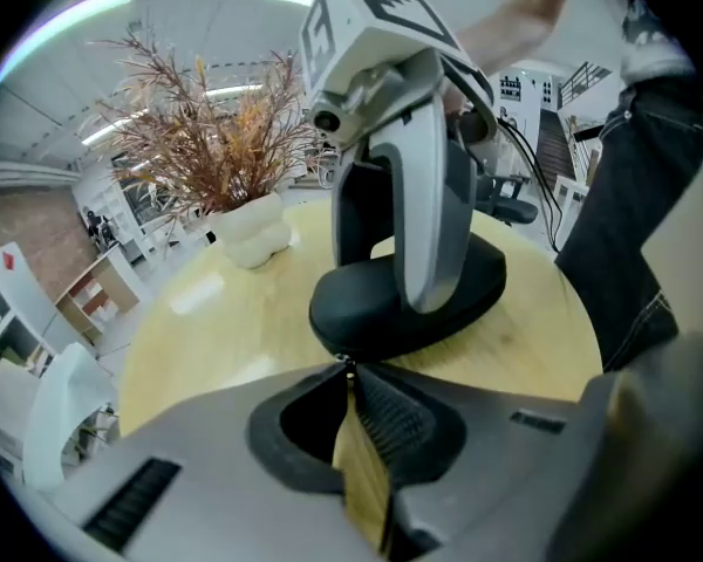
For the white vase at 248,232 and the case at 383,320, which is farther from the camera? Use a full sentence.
Between the case at 383,320 and the white vase at 248,232, the one that lies farther from the camera is the white vase.
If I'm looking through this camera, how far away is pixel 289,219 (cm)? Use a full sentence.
From where the picture was taken, pixel 289,219 is about 34.5 centimeters away.
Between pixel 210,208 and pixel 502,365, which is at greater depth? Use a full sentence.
Ranking pixel 210,208 and pixel 502,365 by depth, the farther comes out as pixel 210,208.
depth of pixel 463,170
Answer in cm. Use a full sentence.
From the viewpoint of this photo, pixel 463,170 is 7.3 centimeters away.
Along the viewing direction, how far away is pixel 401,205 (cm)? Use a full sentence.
The distance from the camera to pixel 401,205 comes out to 8.9 centimeters.
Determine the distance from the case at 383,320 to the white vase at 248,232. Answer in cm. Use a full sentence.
Going straight from the case at 383,320 to the white vase at 248,232 covers 18.2 centimeters.
